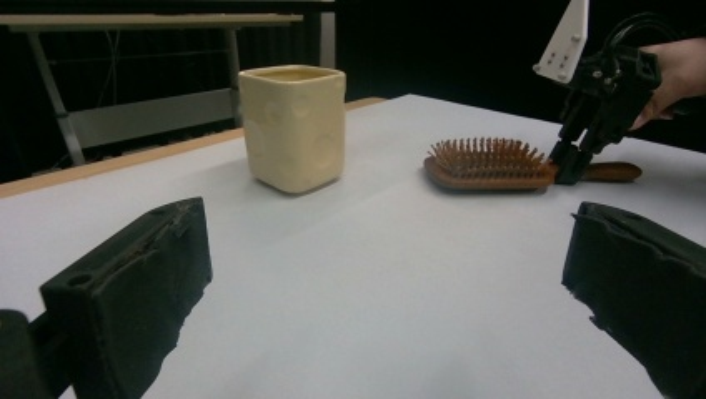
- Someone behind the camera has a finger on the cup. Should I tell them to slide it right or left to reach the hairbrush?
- right
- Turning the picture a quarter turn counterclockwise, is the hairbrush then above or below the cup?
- above
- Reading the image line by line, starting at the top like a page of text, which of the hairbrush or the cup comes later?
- the hairbrush
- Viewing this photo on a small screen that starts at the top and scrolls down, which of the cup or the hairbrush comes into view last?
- the hairbrush
